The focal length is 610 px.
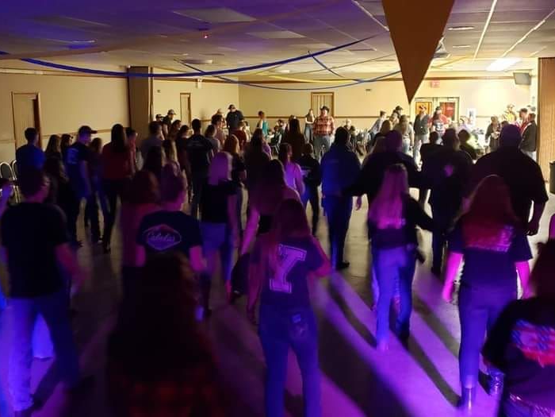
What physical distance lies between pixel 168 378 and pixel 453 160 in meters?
4.78

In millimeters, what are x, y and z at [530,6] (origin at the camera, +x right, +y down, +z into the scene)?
(2478, -1979, 6120)

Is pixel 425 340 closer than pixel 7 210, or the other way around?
pixel 7 210

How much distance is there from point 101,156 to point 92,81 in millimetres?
7966

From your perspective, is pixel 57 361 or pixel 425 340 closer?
pixel 57 361

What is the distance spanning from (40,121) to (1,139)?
1130mm

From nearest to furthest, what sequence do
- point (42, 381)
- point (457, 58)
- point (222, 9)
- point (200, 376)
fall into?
point (200, 376), point (42, 381), point (222, 9), point (457, 58)

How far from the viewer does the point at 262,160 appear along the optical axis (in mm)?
6362

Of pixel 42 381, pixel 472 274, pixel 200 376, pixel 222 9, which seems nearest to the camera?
pixel 200 376

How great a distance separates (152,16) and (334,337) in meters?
3.83

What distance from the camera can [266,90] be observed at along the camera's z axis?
24654mm

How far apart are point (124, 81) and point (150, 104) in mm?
909

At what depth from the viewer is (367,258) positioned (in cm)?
711

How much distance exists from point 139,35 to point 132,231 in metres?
4.95

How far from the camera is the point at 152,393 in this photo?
1.77 m

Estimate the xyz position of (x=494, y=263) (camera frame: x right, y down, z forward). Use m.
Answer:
(1.12, 0.28, 3.22)

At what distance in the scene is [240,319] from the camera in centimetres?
511

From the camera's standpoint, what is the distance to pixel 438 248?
6428 mm

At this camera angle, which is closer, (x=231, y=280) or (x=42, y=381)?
(x=42, y=381)

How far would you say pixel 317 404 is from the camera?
124 inches

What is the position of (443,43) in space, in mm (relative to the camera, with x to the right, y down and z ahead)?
(2640, -2625, 9873)

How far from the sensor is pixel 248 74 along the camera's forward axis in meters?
20.7

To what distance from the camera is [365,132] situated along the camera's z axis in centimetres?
2165
